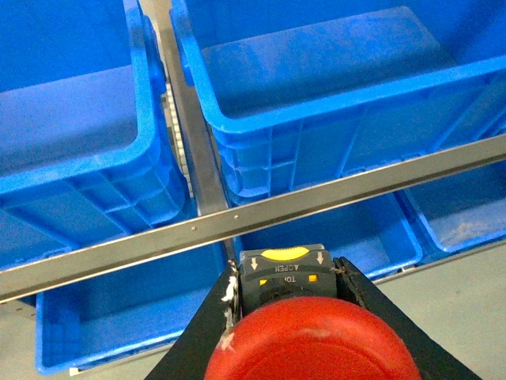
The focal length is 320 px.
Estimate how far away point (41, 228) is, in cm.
30.8
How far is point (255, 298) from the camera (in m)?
0.08
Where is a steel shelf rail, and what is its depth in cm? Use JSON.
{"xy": [222, 223], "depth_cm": 41.3}
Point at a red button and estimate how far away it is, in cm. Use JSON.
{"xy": [303, 338], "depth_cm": 6.1}
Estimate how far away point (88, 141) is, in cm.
46.7
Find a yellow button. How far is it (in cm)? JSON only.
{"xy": [290, 253], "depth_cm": 9.2}
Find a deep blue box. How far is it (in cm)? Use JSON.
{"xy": [324, 90], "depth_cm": 49.9}
